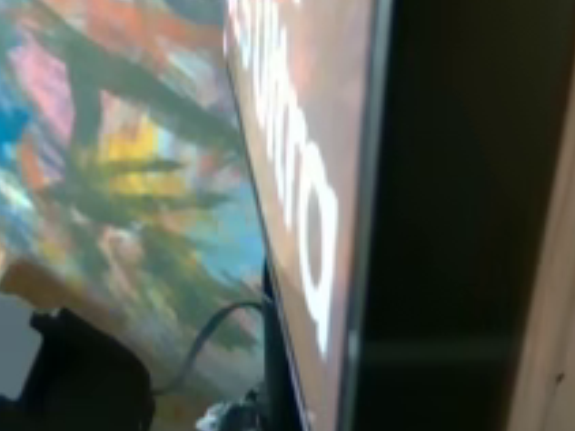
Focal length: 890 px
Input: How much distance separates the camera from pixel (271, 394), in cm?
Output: 9.0 cm
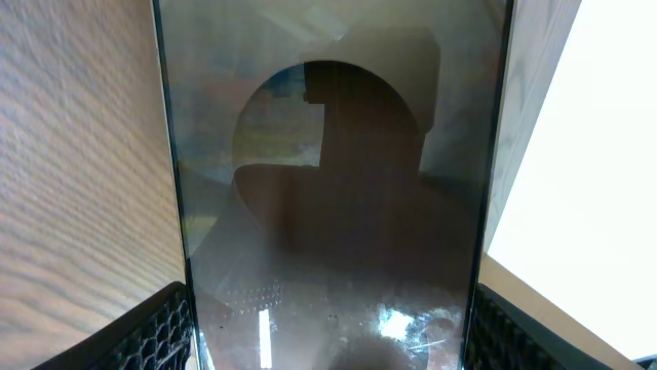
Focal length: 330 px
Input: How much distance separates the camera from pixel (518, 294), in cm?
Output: 85.9 cm
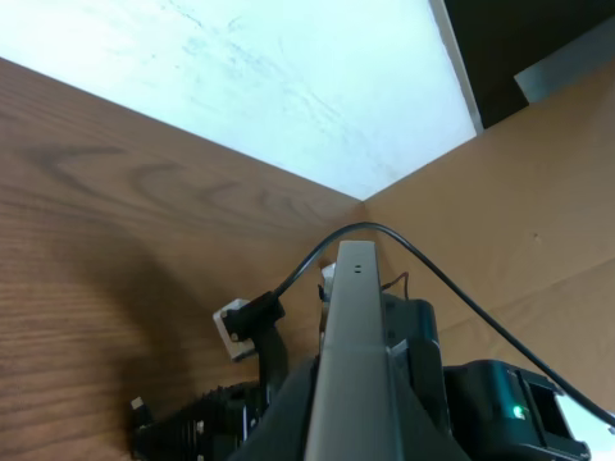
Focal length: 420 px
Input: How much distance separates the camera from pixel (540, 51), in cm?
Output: 87.9 cm
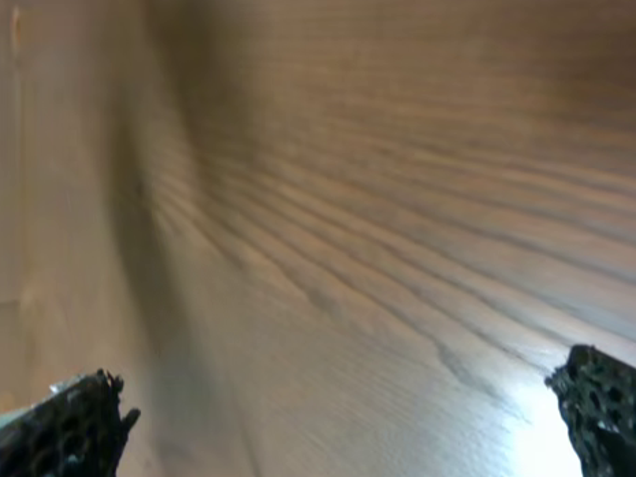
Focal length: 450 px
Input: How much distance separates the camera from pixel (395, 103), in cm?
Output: 19.3 cm
